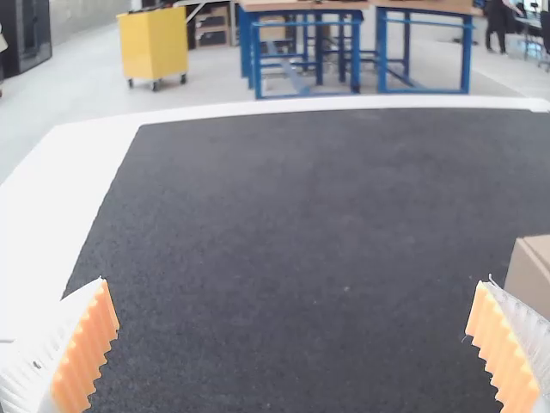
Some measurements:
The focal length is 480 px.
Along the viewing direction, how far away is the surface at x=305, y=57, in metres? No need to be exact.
4.70 m
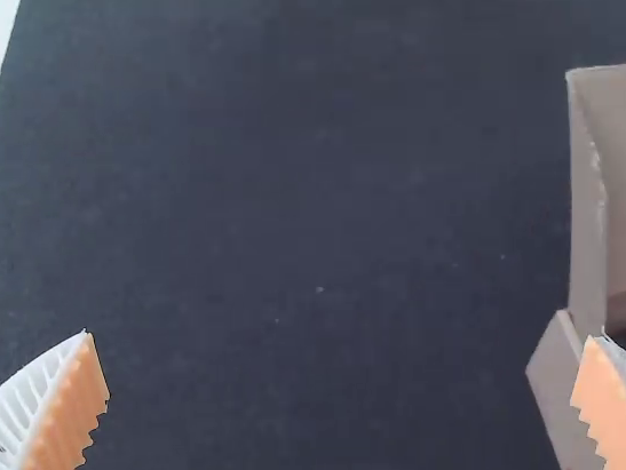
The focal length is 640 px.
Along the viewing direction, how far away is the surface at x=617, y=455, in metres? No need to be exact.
0.10 m
